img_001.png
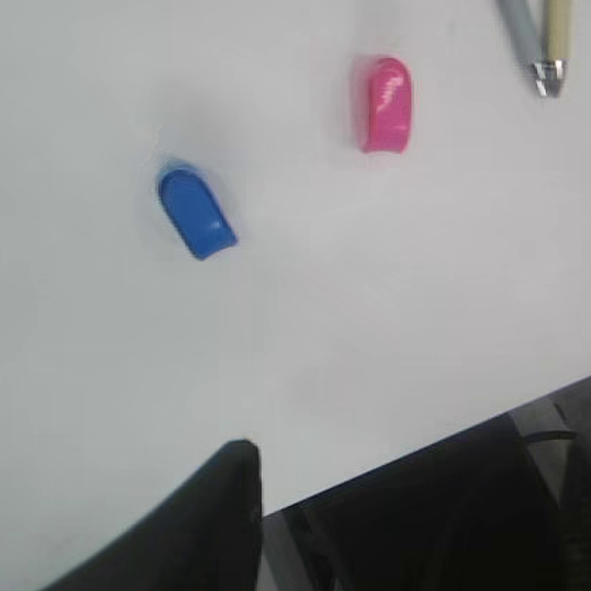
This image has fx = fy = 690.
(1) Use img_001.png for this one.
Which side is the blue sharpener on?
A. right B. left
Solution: B. left
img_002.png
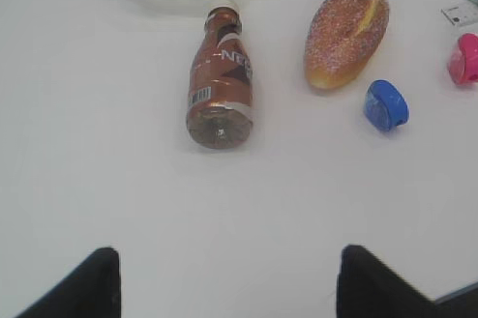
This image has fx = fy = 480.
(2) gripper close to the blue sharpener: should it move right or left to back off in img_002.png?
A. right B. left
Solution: B. left
